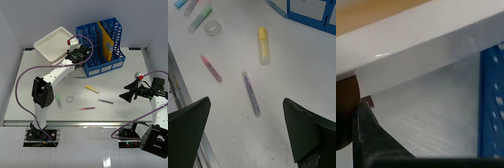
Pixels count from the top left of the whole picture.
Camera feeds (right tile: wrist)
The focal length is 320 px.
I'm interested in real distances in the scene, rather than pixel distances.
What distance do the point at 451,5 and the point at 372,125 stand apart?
5.7 centimetres

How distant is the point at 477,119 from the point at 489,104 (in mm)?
34

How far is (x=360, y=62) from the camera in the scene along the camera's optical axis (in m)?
0.13

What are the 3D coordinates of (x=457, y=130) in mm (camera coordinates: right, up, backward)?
(36, -46, -339)

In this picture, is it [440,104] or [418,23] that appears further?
[440,104]

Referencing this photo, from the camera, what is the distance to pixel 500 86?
28.7 cm

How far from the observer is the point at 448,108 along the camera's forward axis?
34.2 cm

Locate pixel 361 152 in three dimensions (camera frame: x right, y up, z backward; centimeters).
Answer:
(-1.5, -1.8, -8.4)

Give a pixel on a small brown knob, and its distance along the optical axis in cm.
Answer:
[337, 94], 14.2 cm

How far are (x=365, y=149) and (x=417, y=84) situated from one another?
25.6cm

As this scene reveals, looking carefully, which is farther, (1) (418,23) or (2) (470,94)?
(2) (470,94)

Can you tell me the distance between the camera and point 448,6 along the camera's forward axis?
5.06 inches

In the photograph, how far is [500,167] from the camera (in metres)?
0.04

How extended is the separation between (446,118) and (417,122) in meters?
0.03

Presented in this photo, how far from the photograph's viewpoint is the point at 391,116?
33.5 centimetres

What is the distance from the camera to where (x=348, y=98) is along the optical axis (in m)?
0.15

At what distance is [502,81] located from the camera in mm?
281
